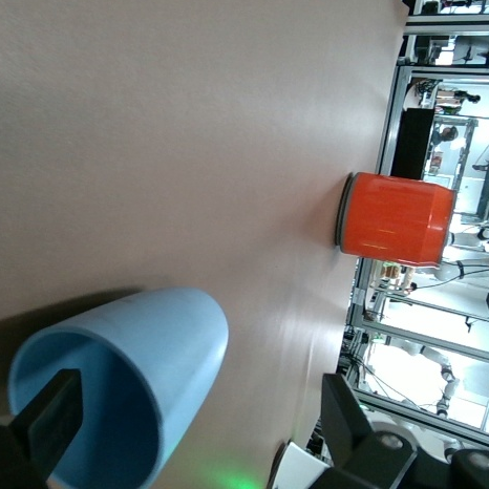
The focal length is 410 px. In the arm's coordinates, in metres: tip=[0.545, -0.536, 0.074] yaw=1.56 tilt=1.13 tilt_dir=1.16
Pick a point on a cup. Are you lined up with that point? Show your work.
Cup: at (173, 342)
Going straight down, the gripper lands at: (177, 385)
Offset right in the image ≈ 0.014 m
Offset up in the image ≈ 0.008 m
Image right, in the arm's axes = (cos(yaw), sin(yaw)) = (cos(1.56), sin(1.56)) = (0.011, 1.000)
Image up, in the arm's axes = (-sin(yaw), cos(yaw)) = (-1.000, 0.011)
Move = offset right · image right + offset up · image up = 0.014 · (0.011, 1.000) + 0.008 · (-1.000, 0.011) = (-0.008, 0.014) m
Goal = tip + move = (0.545, -0.536) + (-0.008, 0.014) = (0.537, -0.522) m
Length of the move = √((-0.008)² + 0.014²) = 0.016 m
Lined up (within 0.02 m)? 0.016 < 0.02, so yes
